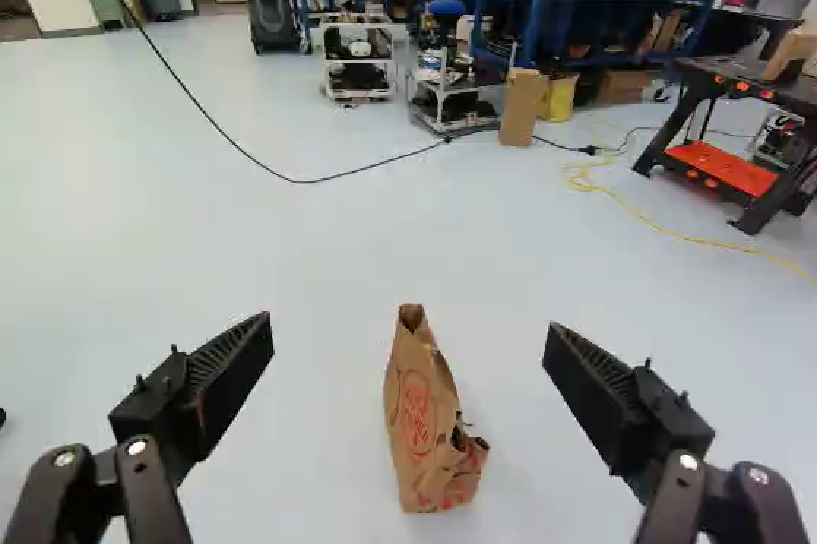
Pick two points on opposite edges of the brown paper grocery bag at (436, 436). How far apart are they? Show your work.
Actual size: about 47.1 cm
Opposite edges: (413, 304), (450, 508)
Size in pixels = sqrt((450 - 413)^2 + (508 - 304)^2) = 207 px
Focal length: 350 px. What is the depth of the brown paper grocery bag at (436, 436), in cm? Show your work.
Depth = focal length * actual size / size in pixels = 350 * 47.1 / 207 = 79.6 cm
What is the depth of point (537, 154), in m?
2.277
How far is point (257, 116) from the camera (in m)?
2.666
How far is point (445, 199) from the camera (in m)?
1.840
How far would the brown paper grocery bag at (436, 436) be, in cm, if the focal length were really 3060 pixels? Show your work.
Depth = focal length * actual size / size in pixels = 3060 * 47.1 / 207 = 696.3 cm
